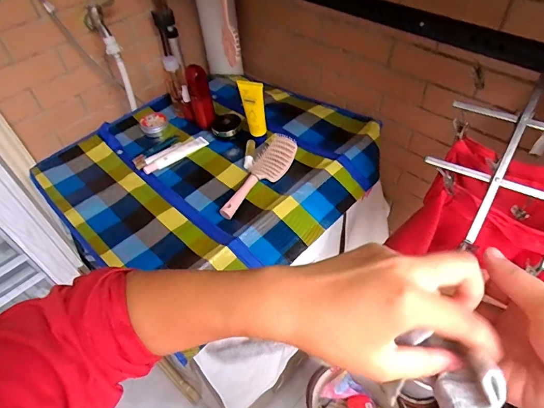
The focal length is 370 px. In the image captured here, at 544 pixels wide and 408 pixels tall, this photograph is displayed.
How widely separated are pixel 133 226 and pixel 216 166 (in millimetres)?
229

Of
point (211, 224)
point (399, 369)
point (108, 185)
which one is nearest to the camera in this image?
point (399, 369)

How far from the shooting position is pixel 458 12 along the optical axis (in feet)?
2.298

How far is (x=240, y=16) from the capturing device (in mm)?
1165

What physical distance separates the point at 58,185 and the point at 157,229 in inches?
12.34

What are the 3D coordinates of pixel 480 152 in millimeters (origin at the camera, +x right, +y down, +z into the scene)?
(309, -77, 545)

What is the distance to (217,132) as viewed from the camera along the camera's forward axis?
0.908 m

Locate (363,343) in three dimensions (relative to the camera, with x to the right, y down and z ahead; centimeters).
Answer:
(5.2, 7.9, 20.7)

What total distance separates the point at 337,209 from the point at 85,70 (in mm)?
801

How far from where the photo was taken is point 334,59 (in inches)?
40.44

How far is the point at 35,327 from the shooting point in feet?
0.838

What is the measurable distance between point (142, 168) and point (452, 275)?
77.2 cm

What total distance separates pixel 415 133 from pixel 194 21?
2.496 feet

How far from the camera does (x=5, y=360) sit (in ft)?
0.760

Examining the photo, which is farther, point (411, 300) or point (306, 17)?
point (306, 17)

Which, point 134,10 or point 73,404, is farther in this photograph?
point 134,10

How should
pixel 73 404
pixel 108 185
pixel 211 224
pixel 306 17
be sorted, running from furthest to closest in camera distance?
pixel 306 17
pixel 108 185
pixel 211 224
pixel 73 404

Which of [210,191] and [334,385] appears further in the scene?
[334,385]

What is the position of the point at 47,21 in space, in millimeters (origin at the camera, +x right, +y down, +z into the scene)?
(-579, -472, 947)

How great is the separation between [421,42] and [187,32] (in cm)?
68.7

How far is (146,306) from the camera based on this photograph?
10.82 inches

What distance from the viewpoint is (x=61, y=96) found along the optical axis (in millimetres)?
988

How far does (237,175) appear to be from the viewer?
2.731ft
